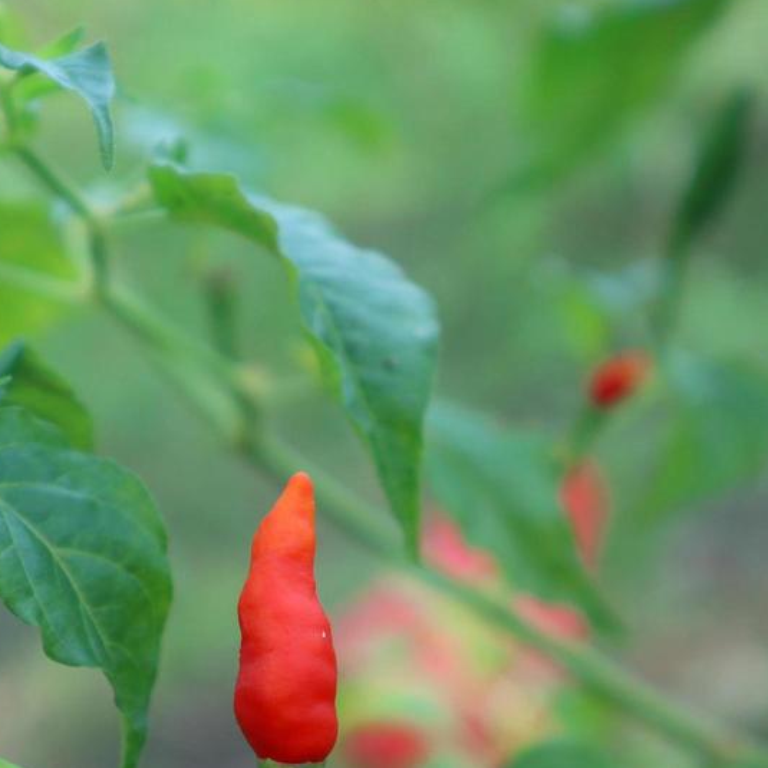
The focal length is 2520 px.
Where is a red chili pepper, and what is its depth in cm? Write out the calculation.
Position in the image: (286, 639)
Opposite edges: (287, 762), (294, 473)
Apparent span = √((294 − 287)² + (762 − 473)²) = 289 px
Actual span ≈ 2.9 cm
Distance from the camera = focal length × actual span / apparent span = 2520 × 2.9 / 289 = 25.3 cm
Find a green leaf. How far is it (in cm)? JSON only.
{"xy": [61, 551], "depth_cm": 26.8}
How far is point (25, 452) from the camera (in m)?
0.28
